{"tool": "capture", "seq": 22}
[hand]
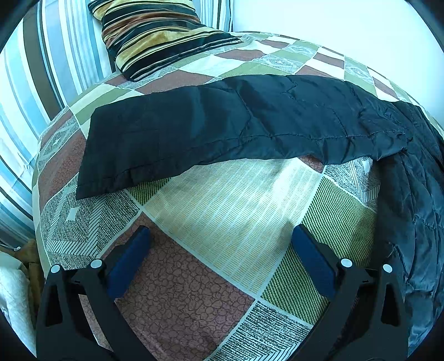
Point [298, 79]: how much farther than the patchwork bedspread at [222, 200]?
72 millimetres
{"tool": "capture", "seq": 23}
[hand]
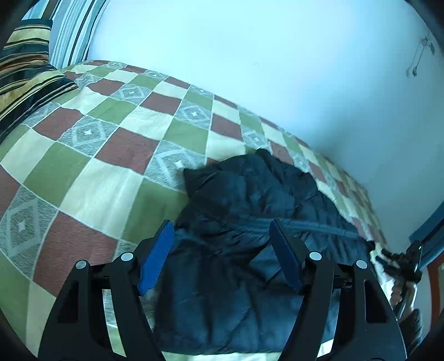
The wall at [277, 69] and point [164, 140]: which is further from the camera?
The wall at [277, 69]
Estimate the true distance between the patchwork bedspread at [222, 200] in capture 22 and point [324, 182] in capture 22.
85 millimetres
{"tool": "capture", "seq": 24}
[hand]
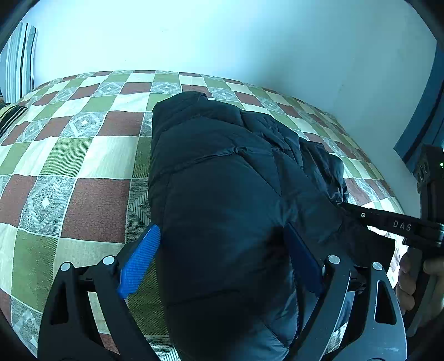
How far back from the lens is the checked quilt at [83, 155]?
232 millimetres
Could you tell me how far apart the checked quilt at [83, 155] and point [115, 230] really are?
169 millimetres
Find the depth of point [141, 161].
264 millimetres
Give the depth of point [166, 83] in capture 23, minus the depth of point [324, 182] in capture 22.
392 millimetres
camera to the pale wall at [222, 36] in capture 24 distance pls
565 millimetres
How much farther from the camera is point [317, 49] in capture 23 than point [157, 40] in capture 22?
191 millimetres
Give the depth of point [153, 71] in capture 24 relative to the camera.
563 millimetres
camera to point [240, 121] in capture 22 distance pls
132 millimetres
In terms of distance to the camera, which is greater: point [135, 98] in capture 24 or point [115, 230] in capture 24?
Point [135, 98] in capture 24
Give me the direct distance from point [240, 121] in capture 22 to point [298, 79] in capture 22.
138 millimetres
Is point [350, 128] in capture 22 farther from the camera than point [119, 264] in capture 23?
Yes
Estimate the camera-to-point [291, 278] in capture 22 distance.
85 millimetres
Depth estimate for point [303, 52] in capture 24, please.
657 millimetres
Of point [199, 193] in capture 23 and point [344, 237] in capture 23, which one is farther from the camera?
Point [344, 237] in capture 23
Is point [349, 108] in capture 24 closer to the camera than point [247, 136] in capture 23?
No
